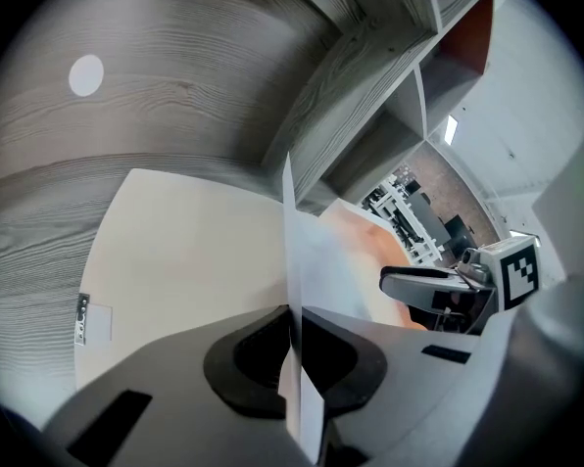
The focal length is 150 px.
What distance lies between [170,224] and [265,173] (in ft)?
0.654

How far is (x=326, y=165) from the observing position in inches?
7.53

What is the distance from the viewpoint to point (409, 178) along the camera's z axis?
1893 mm

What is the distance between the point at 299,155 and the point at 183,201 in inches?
6.85

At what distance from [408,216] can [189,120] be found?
2.428 meters

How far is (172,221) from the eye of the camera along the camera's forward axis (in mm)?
120

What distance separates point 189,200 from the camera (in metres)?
0.140

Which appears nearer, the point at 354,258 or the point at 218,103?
the point at 218,103

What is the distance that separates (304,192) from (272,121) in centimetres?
14.2

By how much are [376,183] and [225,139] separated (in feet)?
1.218

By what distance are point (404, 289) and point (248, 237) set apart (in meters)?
0.191

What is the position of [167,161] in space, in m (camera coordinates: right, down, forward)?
(-0.182, -0.107, 0.164)

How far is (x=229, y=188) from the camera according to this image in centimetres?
17.6

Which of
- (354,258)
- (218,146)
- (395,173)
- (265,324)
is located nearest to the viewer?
(265,324)

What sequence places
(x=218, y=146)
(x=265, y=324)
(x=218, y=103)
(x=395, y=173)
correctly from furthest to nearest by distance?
(x=395, y=173), (x=218, y=146), (x=218, y=103), (x=265, y=324)

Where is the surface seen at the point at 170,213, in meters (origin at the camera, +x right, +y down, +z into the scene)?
(-0.121, -0.020, 0.121)

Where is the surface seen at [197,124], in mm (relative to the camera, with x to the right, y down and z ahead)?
(-138, -160, 165)

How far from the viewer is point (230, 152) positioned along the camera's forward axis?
0.234m

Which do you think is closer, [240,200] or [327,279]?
[240,200]

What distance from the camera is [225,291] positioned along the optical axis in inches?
4.72

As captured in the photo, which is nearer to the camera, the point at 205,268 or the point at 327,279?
the point at 205,268

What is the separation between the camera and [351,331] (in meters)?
0.065

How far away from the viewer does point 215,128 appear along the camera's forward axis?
18.5 cm
